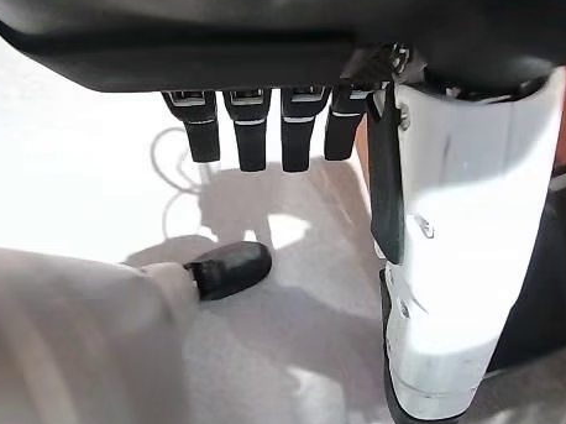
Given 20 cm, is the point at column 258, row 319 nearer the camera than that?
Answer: no
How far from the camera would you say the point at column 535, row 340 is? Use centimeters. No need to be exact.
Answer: approx. 50 cm
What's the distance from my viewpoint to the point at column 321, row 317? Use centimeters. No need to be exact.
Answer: approx. 54 cm
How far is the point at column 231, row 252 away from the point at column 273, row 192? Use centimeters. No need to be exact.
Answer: approx. 11 cm
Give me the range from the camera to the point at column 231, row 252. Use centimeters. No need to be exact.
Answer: approx. 51 cm
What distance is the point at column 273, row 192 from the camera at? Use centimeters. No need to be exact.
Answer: approx. 56 cm
